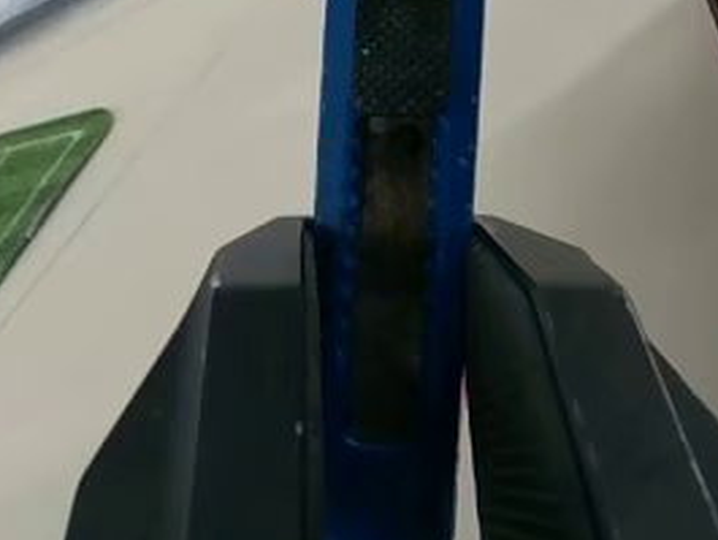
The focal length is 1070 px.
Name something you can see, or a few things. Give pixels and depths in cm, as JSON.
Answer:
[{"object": "blue cutter", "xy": [386, 210], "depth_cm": 9.2}]

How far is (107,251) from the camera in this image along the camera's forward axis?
0.324m

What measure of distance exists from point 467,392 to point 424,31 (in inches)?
1.23

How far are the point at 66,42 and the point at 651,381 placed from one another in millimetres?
469

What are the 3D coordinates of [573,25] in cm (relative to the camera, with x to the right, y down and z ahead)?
(5.2, -6.0, 25.8)

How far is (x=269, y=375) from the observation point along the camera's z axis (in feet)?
0.230

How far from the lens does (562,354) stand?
0.073 m

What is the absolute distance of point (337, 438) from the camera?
0.093 m

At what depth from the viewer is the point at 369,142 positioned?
0.092 meters

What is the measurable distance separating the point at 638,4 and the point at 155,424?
209 millimetres

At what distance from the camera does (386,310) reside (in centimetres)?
9.2

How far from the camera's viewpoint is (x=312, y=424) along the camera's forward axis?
0.220 ft

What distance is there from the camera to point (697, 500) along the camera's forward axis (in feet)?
0.212

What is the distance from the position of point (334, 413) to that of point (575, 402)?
1.14 inches

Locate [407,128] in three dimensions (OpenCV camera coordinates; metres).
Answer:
(0.004, -0.012, 0.092)
